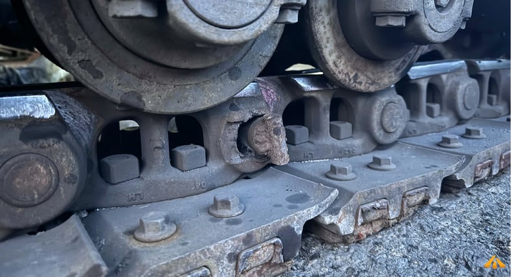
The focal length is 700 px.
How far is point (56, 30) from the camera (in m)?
0.654
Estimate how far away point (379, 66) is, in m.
0.897
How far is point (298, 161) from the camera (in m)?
0.872
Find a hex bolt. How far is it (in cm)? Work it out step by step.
Position in the image: (155, 227)
Endpoints: (133, 233), (173, 222)
Span in pixels = sqrt((173 - 133)^2 + (233 - 222)^2) = 41 px
True span: about 3.8 cm
Depth = focal length * true span / span in pixels = 700 * 3.8 / 41 = 64.9 cm
